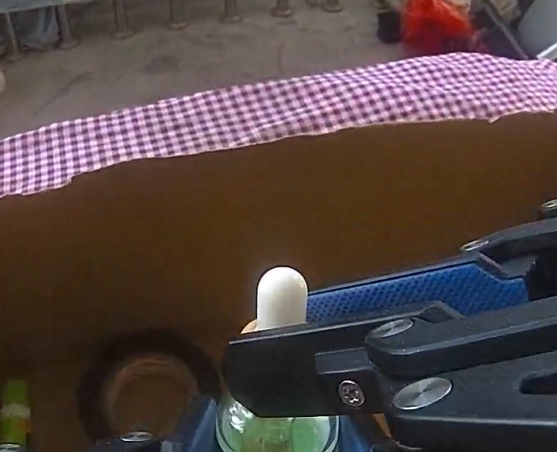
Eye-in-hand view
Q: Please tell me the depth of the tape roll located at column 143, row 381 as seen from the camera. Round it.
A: 0.26 m
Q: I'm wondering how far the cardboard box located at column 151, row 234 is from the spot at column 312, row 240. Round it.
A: 0.07 m
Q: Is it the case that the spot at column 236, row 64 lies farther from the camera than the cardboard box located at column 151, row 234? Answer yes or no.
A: yes
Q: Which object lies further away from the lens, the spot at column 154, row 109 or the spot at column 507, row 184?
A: the spot at column 154, row 109
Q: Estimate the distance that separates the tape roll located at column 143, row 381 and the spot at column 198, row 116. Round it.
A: 0.21 m
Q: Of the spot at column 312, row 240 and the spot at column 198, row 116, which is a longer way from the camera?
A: the spot at column 198, row 116
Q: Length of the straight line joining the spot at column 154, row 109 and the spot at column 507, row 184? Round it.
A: 0.26 m
